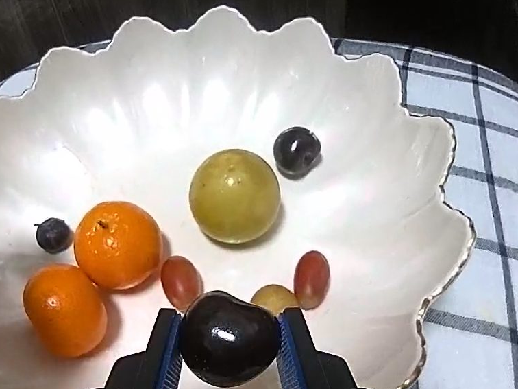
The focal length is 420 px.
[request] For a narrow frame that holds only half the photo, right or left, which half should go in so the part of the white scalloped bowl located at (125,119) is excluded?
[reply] right
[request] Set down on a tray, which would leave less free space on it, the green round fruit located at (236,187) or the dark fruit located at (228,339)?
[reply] the green round fruit
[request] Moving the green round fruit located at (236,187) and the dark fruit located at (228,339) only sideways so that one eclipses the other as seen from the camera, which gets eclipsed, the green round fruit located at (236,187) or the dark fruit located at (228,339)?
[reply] the green round fruit
